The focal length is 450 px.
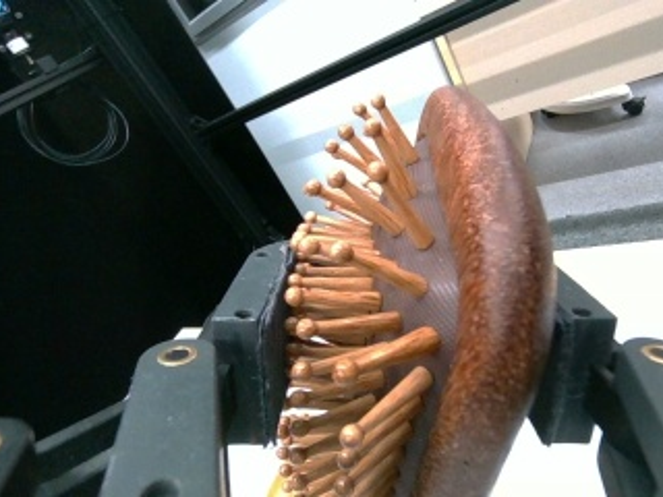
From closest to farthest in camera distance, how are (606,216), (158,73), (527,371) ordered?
1. (527,371)
2. (606,216)
3. (158,73)

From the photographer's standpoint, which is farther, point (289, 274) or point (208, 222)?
point (208, 222)

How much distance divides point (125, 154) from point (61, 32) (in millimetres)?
344

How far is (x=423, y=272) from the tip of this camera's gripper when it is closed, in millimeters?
32

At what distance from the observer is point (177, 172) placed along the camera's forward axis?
1.459 m

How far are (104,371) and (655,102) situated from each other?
1.968 metres

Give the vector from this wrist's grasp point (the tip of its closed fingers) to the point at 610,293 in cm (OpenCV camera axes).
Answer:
(17.4, 2.4, 18.3)

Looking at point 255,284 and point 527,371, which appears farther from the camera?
point 255,284

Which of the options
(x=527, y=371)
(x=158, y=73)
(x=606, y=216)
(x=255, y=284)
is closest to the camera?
(x=527, y=371)

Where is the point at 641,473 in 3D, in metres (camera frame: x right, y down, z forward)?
(0.043, 0.031, 0.060)

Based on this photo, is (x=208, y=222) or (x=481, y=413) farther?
(x=208, y=222)

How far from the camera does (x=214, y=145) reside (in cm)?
142.2

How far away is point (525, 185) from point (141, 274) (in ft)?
4.750

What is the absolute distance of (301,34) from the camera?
130.8 centimetres

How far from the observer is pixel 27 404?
1.152 metres

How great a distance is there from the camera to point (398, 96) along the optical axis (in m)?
1.325

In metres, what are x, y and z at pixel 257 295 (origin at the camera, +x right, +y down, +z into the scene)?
(-0.013, 0.009, 0.084)

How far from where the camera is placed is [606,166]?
54.05 inches

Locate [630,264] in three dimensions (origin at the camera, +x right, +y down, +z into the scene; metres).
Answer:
(0.216, 0.011, 0.313)

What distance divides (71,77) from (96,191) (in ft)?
1.008

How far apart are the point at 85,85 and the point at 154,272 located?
0.566 metres

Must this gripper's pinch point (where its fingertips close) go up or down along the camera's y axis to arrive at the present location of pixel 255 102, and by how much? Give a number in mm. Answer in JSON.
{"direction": "up", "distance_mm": 395}

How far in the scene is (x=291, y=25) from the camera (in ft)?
4.291

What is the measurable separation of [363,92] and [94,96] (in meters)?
0.783

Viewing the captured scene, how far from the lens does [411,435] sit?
7.7 cm

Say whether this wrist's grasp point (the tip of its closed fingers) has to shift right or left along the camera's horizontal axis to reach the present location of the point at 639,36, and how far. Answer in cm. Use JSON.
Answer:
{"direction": "right", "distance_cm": 70.2}

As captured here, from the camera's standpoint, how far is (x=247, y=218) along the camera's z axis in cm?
149.7
